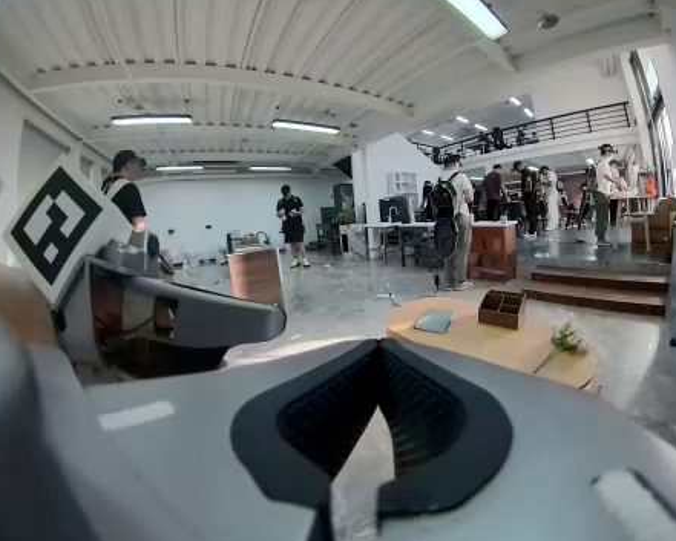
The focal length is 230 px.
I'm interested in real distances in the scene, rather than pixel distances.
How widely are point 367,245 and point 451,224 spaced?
2694 millimetres

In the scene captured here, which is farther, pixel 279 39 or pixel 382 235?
pixel 382 235

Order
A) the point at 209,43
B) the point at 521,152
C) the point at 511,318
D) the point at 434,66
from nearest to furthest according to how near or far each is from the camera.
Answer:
the point at 511,318 < the point at 209,43 < the point at 434,66 < the point at 521,152

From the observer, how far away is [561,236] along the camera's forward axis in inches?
110.60

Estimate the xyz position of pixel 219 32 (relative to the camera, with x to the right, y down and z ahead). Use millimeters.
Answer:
(-1261, -2132, 1419)

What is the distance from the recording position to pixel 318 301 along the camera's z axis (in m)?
2.870

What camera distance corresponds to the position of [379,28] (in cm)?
144.5

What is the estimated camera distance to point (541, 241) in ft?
9.695

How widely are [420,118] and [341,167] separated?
102.02 inches

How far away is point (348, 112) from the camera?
3378 mm

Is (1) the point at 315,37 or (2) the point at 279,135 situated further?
(2) the point at 279,135

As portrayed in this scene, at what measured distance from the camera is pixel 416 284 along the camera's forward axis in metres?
2.935

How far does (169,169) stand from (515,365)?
21.862 feet

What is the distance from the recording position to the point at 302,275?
4.234 meters

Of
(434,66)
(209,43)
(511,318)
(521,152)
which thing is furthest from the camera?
(521,152)

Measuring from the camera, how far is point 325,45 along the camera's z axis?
5.677ft

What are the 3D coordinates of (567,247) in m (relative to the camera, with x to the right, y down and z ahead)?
(3.307, -0.182, 2.364)

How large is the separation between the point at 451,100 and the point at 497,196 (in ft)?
5.876

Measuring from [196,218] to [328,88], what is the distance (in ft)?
14.376

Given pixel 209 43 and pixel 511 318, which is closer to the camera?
pixel 511 318

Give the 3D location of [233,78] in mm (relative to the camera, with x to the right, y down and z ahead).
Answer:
(-1308, -2100, 2042)

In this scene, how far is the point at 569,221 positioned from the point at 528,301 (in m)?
3.163

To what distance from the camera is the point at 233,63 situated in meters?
1.922
